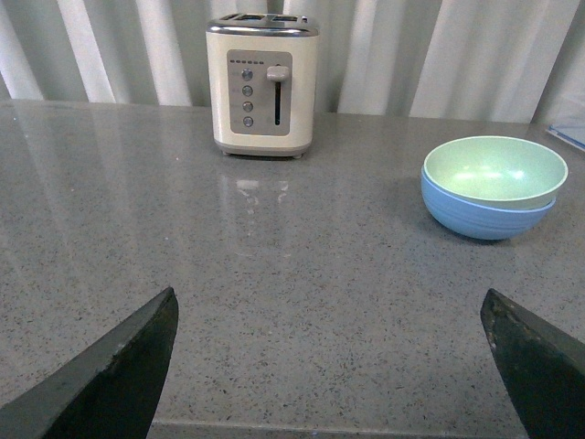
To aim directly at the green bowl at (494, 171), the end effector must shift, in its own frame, down.
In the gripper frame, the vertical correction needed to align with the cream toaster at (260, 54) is 0.027 m up.
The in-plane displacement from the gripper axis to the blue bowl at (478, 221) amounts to 0.170 m right and 0.102 m down.
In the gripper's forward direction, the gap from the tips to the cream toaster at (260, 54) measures 0.425 m.
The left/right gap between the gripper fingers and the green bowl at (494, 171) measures 0.233 m right.
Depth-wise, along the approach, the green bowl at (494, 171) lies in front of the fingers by 0.327 m.
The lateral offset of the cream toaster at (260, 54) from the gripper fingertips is 0.047 m left.
